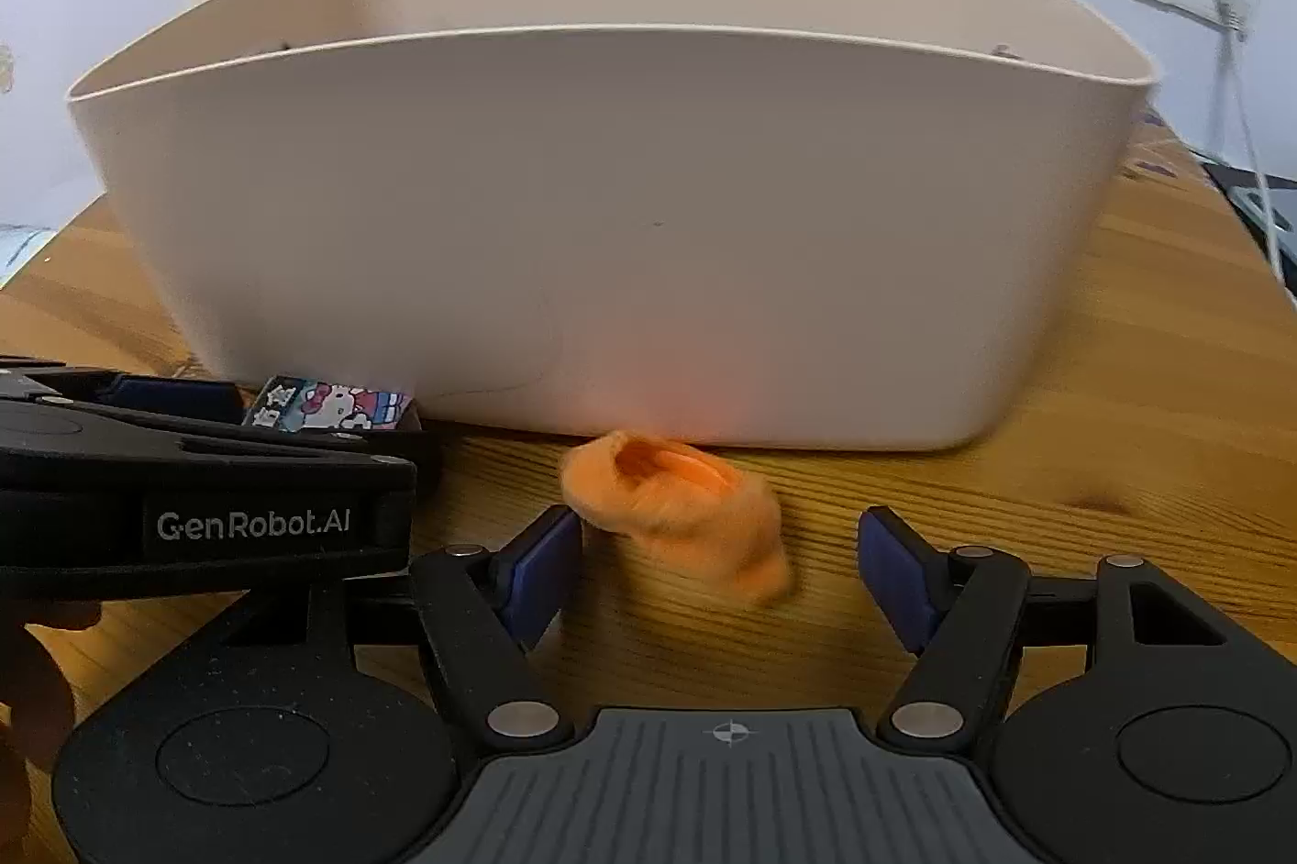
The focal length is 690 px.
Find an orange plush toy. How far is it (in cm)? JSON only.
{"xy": [700, 514], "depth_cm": 14.7}
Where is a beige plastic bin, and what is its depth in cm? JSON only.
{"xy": [685, 174], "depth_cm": 11.6}
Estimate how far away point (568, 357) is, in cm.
15.1
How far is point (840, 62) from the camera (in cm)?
10.0
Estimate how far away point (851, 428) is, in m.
0.170
